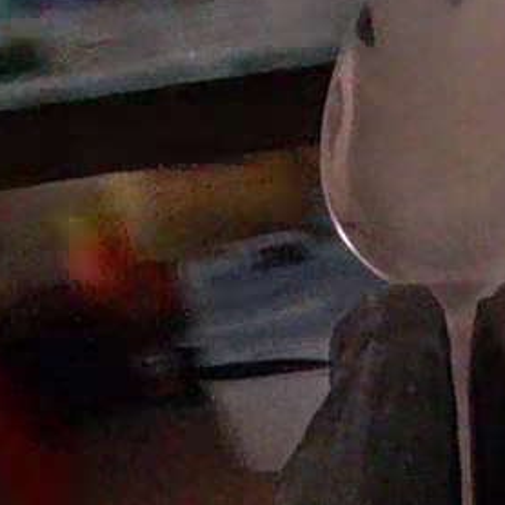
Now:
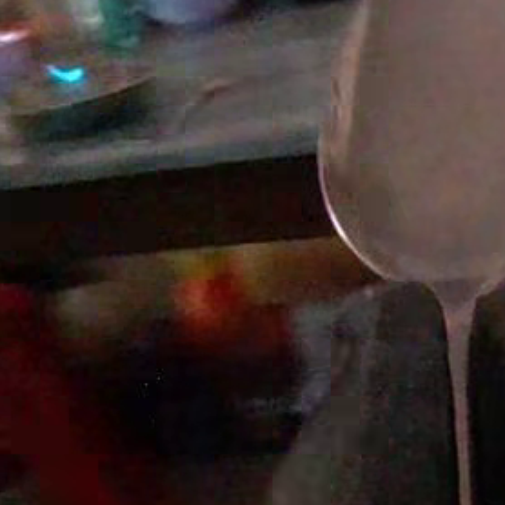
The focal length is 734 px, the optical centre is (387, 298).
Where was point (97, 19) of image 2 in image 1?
out of view
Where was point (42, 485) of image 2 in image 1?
out of view
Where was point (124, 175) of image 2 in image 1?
[27, 109]
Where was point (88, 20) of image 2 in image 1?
out of view
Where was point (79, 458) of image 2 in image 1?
out of view
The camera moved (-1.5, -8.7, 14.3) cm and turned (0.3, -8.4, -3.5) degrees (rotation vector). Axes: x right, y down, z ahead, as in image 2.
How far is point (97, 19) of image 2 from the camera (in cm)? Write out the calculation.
Same point in image 1: out of view, so can't triangulate
Estimated depth: about 83.4 cm
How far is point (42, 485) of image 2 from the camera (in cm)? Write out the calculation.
Same point in image 1: out of view, so can't triangulate
Estimated depth: about 92.0 cm
